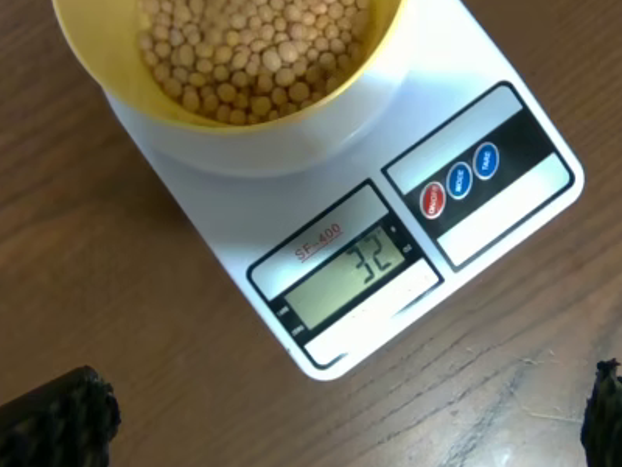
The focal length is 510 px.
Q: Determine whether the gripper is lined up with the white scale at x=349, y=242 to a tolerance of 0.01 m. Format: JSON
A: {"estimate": false}
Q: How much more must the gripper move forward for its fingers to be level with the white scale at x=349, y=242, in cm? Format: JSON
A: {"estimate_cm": 12.3}
